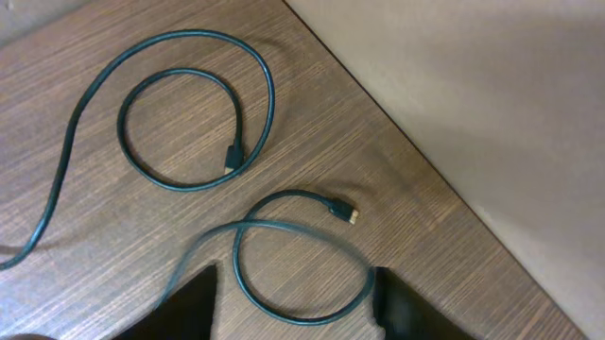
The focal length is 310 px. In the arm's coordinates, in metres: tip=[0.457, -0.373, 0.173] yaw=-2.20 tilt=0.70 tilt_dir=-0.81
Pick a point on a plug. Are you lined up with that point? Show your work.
Plug: at (343, 211)
Going straight down, the gripper lands at: (269, 262)
Offset right in the image ≈ 0.064 m
Offset up in the image ≈ 0.044 m
Image right, in the arm's axes = (cos(yaw), sin(yaw)) = (cos(-2.20), sin(-2.20)) = (-0.589, -0.808)
Image up, in the arm's axes = (-sin(yaw), cos(yaw)) = (0.808, -0.589)
Move = offset right * image right + offset up * image up = 0.064 * (-0.589, -0.808) + 0.044 * (0.808, -0.589) = (-0.002, -0.078) m
New position = tip + move = (0.457, -0.373) + (-0.002, -0.078) = (0.455, -0.451) m
Distance to move = sqrt((-0.002)^2 + (-0.078)^2) = 0.078 m
Lined up (within 0.02 m)? 0.078 >= 0.02, so no
